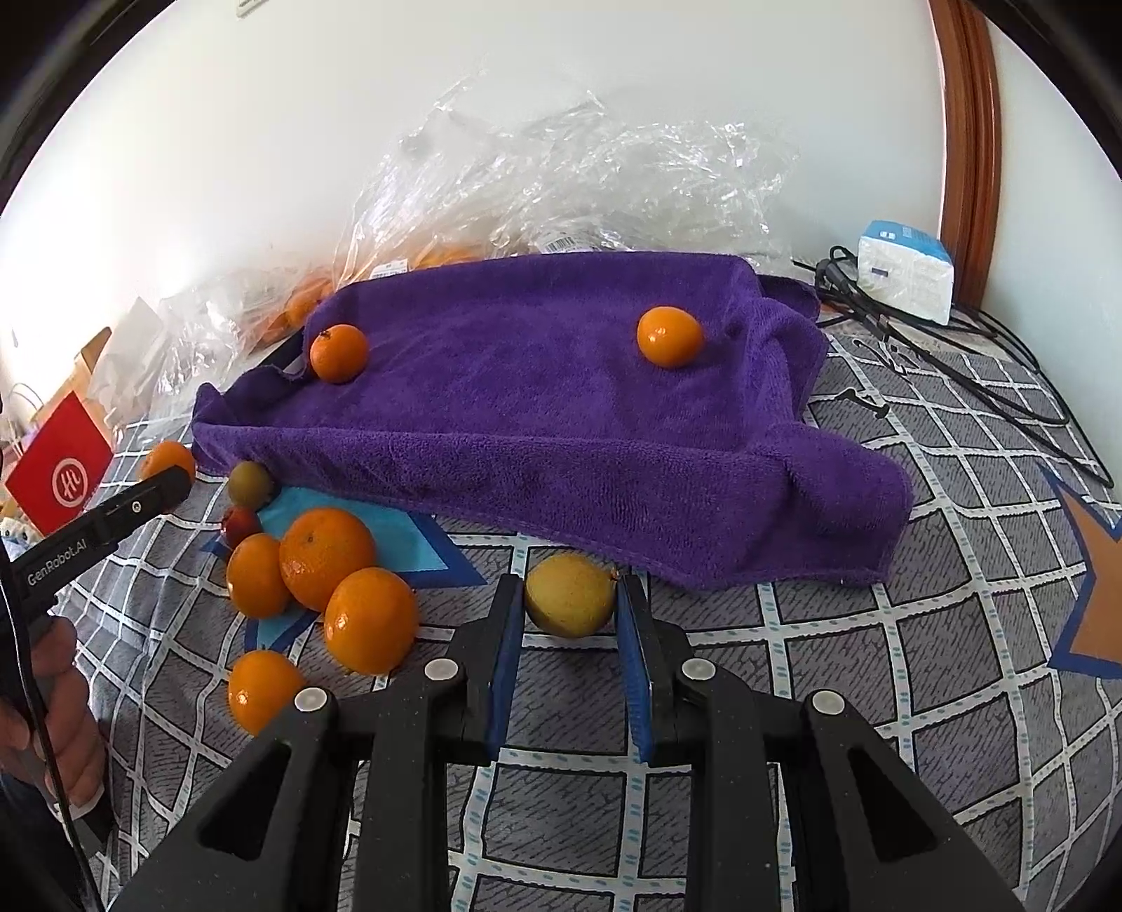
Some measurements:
the small red fruit at pixel (239,524) distance to camera (millimetres) = 166
measured depth of the greenish fruit at pixel (570,593) (millimetres) = 109
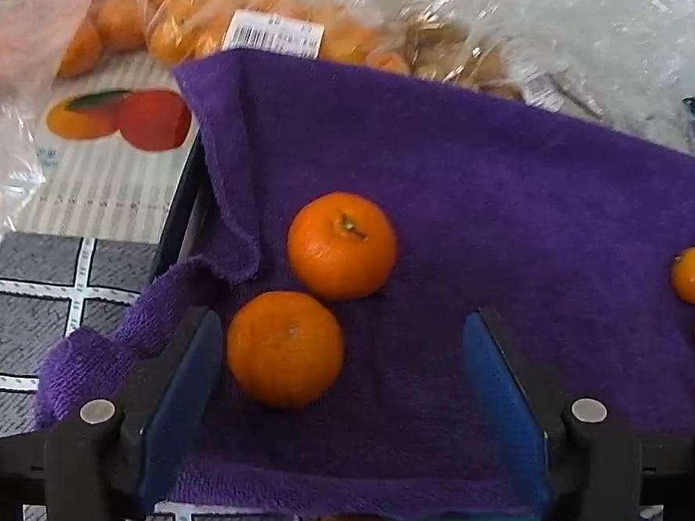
the small orange at pixel (282,343) distance to camera (millimetres) = 147
measured depth of the purple towel at pixel (557,222) (millimetres) = 252
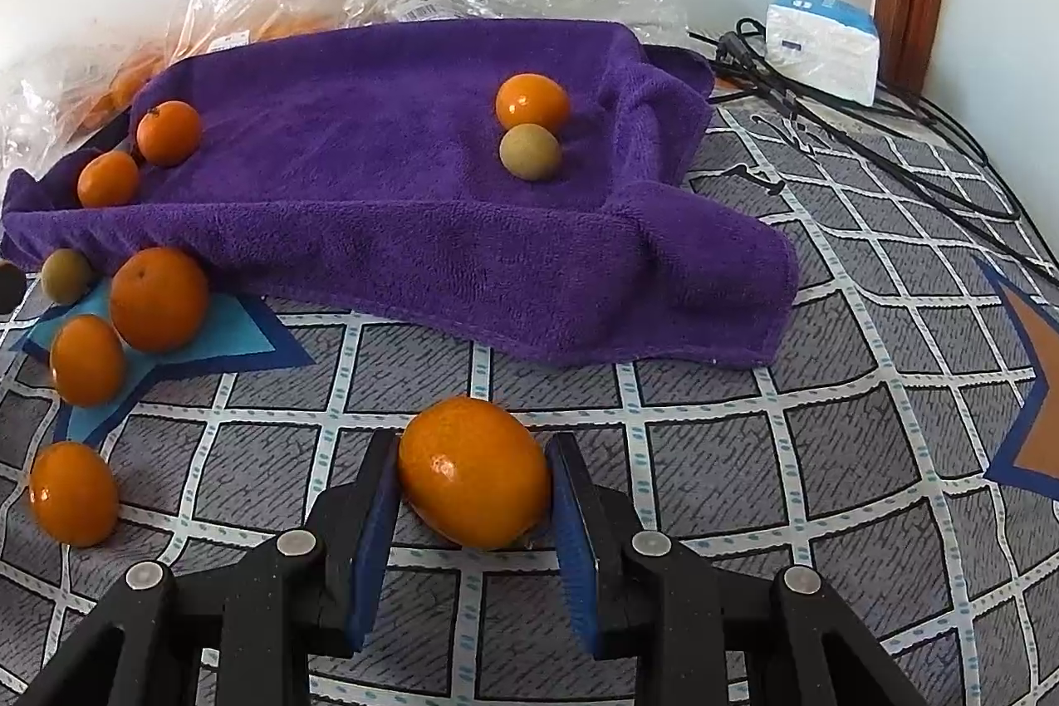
the purple terry towel at pixel (345,176) distance to camera (millimetres) = 223
measured depth of the small yellow-green round fruit at pixel (530,149) (millimetres) = 195
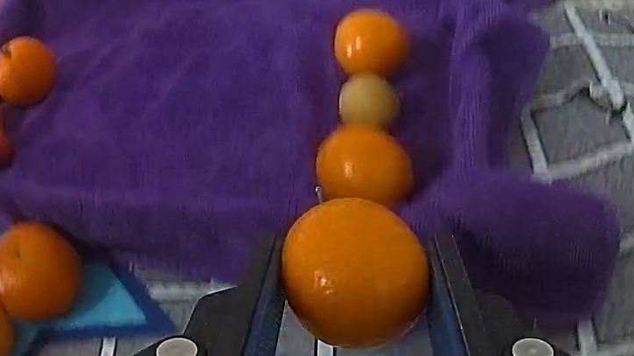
the purple towel at pixel (185,119) distance to camera (millimetres) = 255
measured depth of the yellow-green fruit at pixel (365,99) (millimetres) = 221
